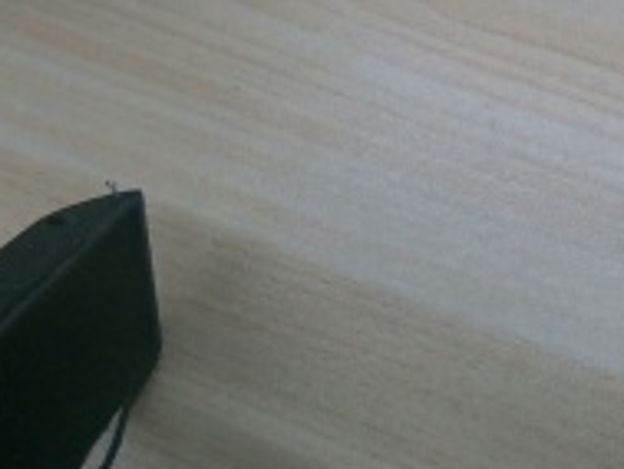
- please estimate depth for the point at (146,298)
Measure in millimetres.
- 86 mm
- the depth at the point at (232,417) (millimetres)?
- 100 mm
- Compute the norm of the vector from the point at (232,417) to the point at (348,176). Measure in millimetres.
- 38 mm
- the depth at the point at (444,434) (millimetres)?
- 94 mm
- Depth estimate for the point at (348,176), please. Measure in millimetres.
- 111 mm
- please estimate depth for the point at (599,41)
Measure in millimetres.
- 114 mm
- Let me know the depth of the point at (553,305). Measure in millimetres.
- 98 mm
